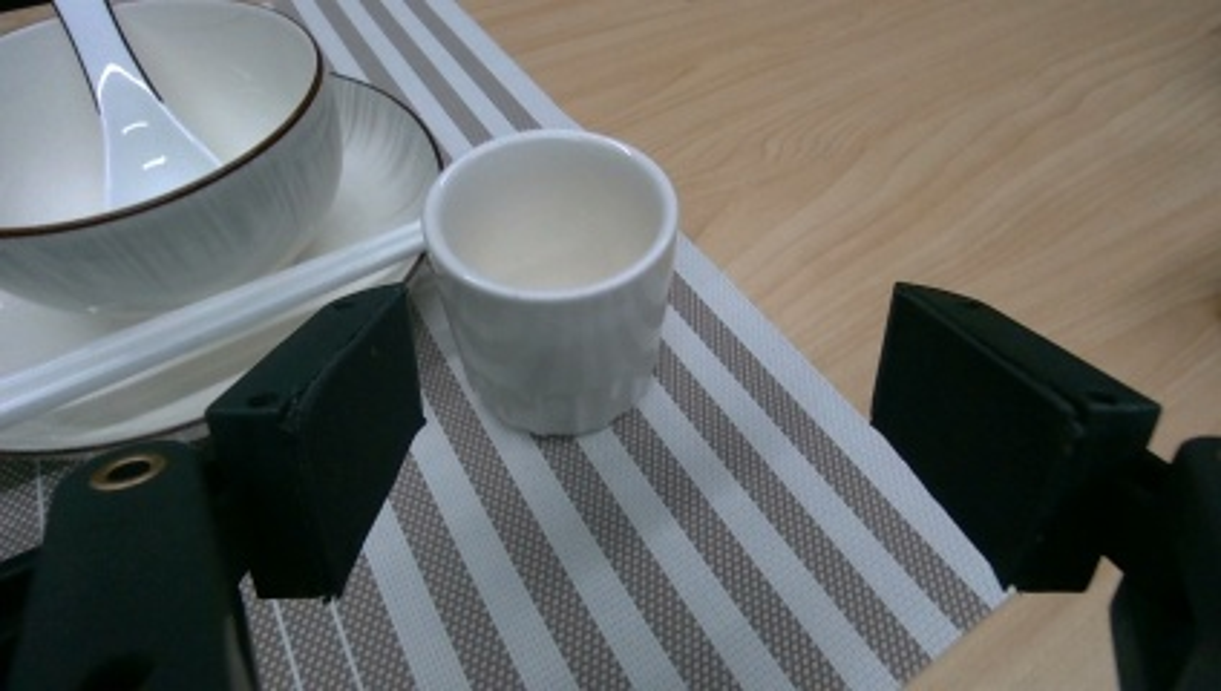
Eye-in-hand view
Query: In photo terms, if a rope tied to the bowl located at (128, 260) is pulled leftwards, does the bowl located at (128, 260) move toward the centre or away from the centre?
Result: away from the centre
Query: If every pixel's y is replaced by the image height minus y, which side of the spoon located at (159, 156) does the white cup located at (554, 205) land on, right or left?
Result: right
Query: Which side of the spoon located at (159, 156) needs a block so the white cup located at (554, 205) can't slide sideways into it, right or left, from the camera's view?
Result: right
